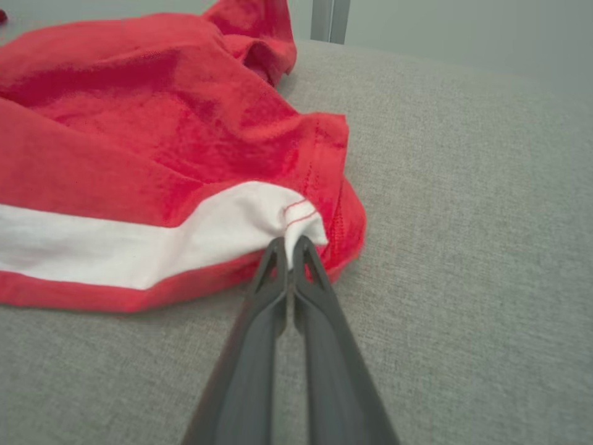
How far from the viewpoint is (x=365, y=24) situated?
0.61 m

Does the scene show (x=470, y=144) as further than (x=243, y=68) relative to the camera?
Yes

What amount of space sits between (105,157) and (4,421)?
4.69 inches

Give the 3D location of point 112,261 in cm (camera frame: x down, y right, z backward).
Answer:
(1.8, -8.4, -13.4)

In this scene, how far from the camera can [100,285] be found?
130 mm

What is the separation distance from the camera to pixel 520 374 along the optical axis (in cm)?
12.6

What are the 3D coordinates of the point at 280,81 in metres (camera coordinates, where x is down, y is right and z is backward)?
(-0.118, -0.014, -0.255)

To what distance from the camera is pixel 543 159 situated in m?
0.21

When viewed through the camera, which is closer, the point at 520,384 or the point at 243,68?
the point at 520,384

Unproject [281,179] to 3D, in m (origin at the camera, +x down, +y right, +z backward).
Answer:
(-0.022, -0.007, -0.157)

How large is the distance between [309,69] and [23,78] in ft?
0.70

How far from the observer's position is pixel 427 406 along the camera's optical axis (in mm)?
118

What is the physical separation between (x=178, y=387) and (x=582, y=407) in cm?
15.9

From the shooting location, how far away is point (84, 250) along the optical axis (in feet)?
0.44

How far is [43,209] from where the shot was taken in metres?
0.13

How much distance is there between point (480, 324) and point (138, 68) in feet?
0.66

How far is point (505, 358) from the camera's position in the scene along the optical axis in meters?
0.13

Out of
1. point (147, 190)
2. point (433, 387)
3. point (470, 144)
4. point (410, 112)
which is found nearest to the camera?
point (433, 387)

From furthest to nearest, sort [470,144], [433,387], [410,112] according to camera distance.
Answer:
[410,112], [470,144], [433,387]

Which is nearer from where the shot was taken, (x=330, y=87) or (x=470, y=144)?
(x=470, y=144)

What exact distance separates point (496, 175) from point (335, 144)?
0.359 feet

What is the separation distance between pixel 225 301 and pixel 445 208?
130 millimetres

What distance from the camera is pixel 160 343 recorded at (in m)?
0.13
